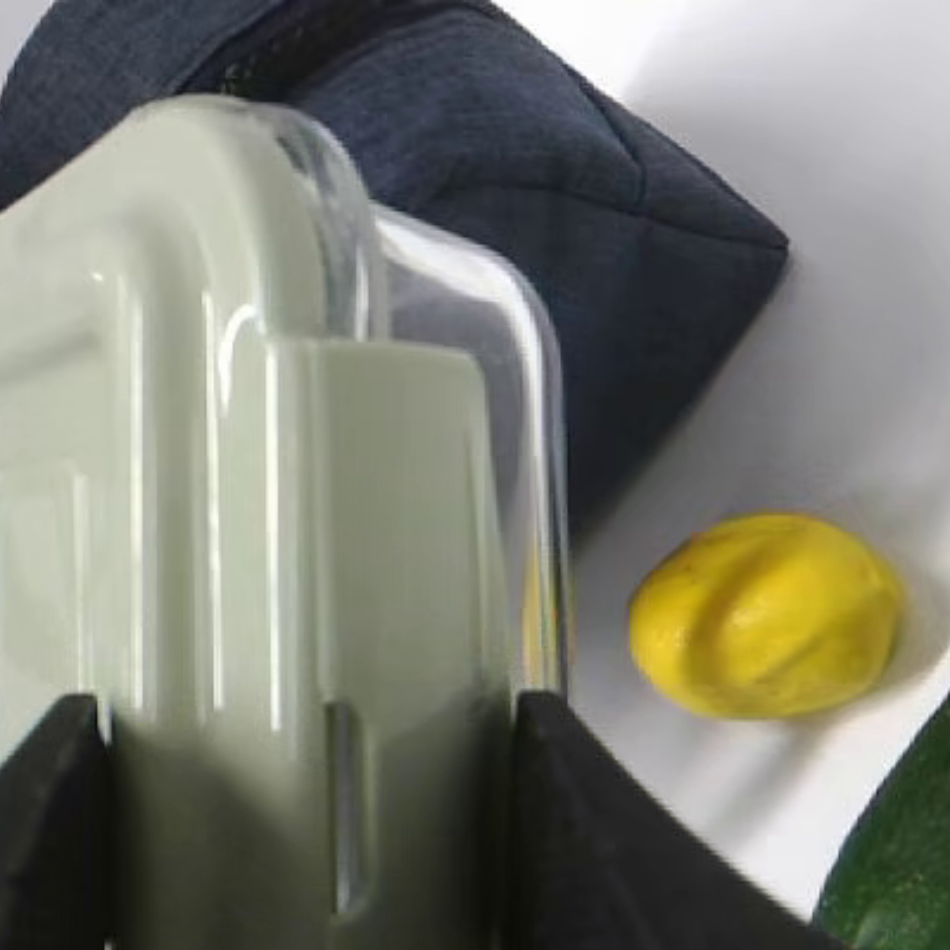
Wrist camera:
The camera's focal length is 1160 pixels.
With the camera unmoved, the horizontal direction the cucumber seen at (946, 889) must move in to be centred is left.
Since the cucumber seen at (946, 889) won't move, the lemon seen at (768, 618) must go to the right in the image to meet it.
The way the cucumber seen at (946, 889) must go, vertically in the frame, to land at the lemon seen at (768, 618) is up.
